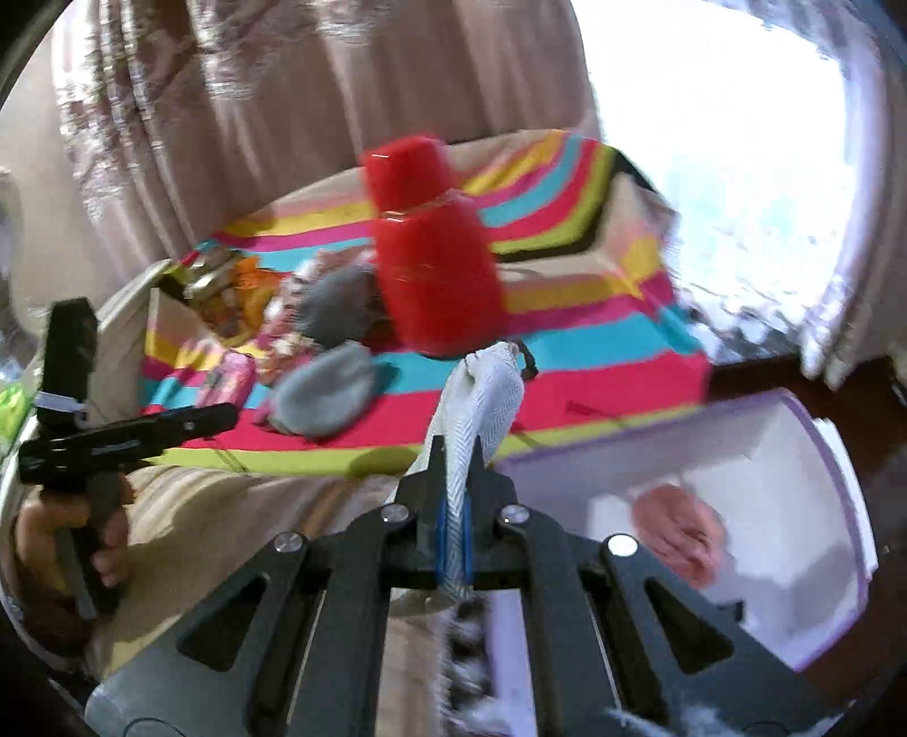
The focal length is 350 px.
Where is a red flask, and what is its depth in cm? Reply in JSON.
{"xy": [439, 285], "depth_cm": 33.1}
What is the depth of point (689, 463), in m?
0.302
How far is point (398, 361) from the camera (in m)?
0.411
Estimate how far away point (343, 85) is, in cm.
53.2
